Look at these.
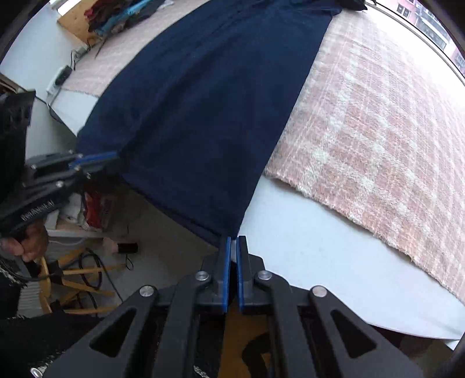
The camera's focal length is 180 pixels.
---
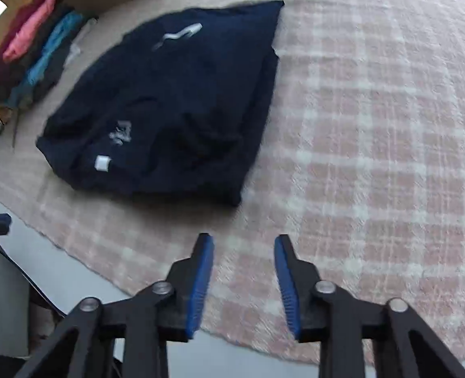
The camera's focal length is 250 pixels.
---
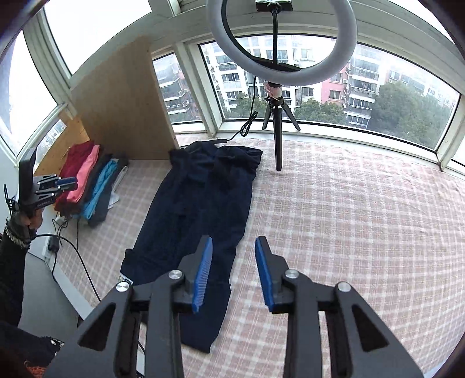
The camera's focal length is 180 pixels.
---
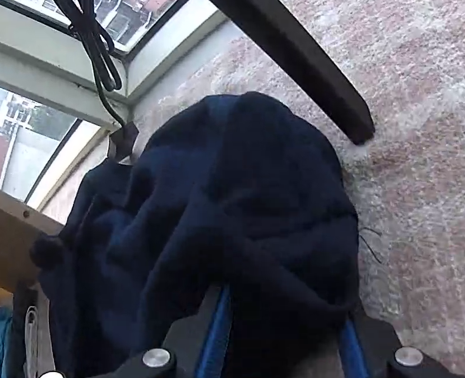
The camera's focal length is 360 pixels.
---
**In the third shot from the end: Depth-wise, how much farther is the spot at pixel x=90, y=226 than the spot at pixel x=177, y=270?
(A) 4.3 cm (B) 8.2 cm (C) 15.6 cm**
(C) 15.6 cm

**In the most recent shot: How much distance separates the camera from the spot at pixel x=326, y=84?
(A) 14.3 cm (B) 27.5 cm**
(A) 14.3 cm

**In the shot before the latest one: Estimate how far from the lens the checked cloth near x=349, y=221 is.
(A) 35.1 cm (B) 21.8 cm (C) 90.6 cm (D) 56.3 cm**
(A) 35.1 cm

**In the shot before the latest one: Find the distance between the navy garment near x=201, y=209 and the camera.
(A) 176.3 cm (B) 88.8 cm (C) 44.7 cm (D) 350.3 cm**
(C) 44.7 cm

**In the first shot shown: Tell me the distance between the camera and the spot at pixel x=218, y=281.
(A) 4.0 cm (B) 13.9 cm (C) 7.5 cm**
(C) 7.5 cm

